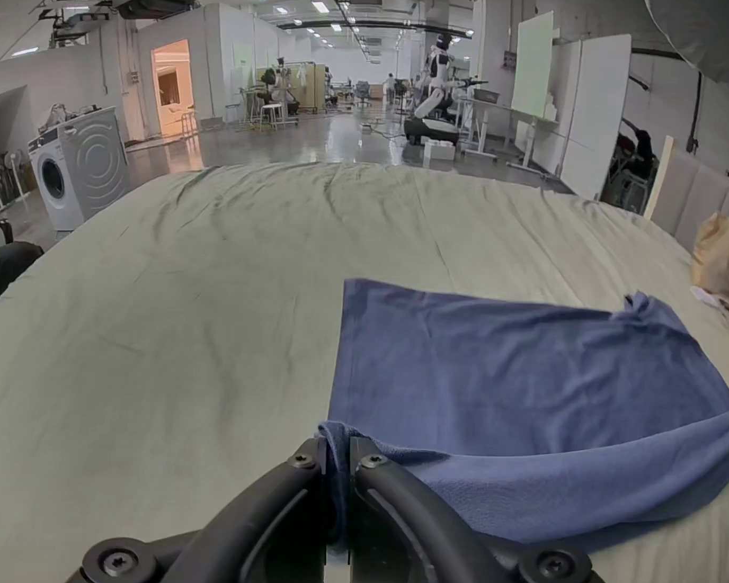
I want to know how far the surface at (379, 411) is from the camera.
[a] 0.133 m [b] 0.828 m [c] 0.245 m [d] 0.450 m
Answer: [c]
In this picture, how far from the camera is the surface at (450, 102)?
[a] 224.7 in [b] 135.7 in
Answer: [b]
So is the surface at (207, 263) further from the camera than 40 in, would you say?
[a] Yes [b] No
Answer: [b]
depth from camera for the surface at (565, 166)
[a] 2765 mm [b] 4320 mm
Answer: [a]
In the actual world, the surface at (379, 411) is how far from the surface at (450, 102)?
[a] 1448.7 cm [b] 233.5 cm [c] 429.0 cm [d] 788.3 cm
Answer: [c]
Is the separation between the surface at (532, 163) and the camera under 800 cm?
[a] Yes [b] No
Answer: [a]
